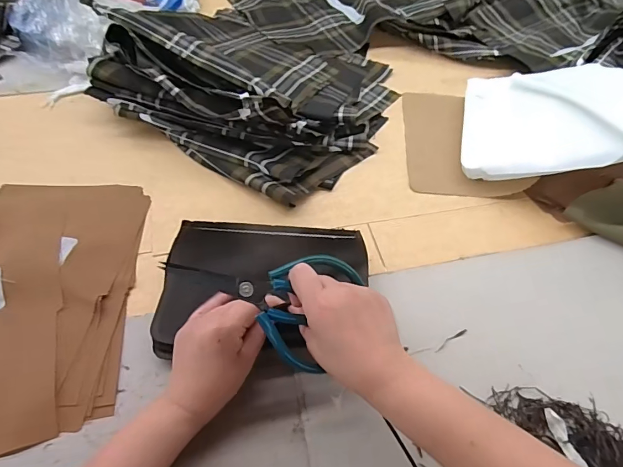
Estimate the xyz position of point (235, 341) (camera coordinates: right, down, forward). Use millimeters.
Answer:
(-68, 97, 369)

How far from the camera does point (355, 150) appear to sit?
24.45 inches

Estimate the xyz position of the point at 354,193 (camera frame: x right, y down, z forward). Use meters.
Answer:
(0.062, -0.055, 0.580)

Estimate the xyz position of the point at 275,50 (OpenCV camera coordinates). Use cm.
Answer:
(-6.1, -31.7, 73.9)

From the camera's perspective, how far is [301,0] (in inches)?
35.32

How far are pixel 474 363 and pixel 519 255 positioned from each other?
6.76 inches

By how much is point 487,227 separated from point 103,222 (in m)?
0.497

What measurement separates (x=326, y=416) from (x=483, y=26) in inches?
32.18

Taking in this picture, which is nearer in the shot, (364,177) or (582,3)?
(364,177)

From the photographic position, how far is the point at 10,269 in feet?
1.551

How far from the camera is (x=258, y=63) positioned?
70.4 cm

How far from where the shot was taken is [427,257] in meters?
0.515

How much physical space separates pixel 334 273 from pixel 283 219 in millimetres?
173

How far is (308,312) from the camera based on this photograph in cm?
34.1

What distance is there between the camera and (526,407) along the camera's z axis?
1.283ft

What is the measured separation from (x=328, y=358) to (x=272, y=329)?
0.180 feet

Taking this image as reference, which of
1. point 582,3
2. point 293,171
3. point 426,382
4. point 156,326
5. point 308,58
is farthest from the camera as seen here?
point 582,3

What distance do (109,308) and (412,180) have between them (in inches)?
16.63

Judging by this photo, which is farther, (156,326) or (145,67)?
(145,67)

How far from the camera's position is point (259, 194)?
56.5 centimetres

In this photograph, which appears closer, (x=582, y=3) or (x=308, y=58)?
(x=308, y=58)

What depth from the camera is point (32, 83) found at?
2.353 feet

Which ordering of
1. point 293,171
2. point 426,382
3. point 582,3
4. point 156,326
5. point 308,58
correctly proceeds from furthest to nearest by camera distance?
point 582,3 → point 308,58 → point 293,171 → point 156,326 → point 426,382
